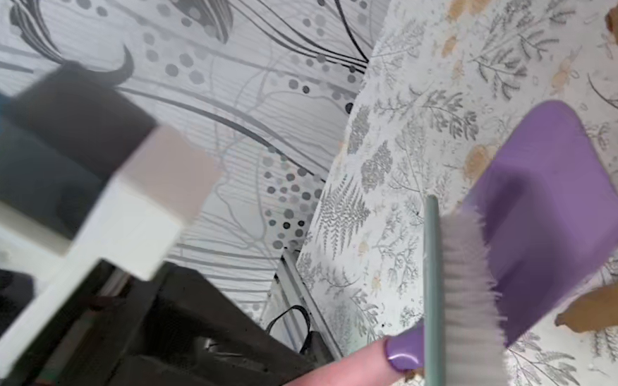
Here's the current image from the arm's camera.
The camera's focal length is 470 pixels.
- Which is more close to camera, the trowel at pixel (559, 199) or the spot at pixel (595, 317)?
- Between the trowel at pixel (559, 199) and the spot at pixel (595, 317), the one more in the foreground is the trowel at pixel (559, 199).
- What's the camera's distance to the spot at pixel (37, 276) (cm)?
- The spot at pixel (37, 276) appears at a camera distance of 17.8 cm.
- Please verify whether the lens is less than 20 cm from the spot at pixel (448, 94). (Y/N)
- N.
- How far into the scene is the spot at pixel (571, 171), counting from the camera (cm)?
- The distance between the lens and the spot at pixel (571, 171) is 12.5 cm.
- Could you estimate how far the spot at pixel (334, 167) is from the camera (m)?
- The z-distance from the camera to the spot at pixel (334, 167) is 0.665 m.
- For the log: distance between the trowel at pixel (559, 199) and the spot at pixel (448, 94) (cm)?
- The direct distance between the trowel at pixel (559, 199) and the spot at pixel (448, 94) works out to 33.6 cm.
